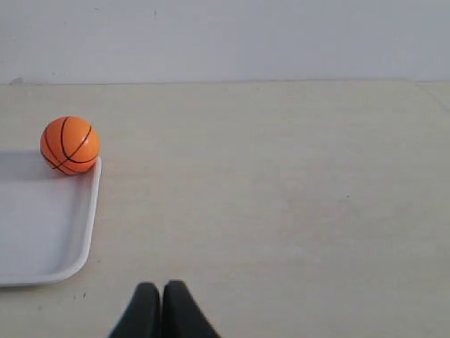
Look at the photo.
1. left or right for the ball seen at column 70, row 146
Left
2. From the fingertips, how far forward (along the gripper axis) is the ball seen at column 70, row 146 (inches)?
12.4 inches
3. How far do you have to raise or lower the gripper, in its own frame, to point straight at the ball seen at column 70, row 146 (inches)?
Down by 1.2 inches
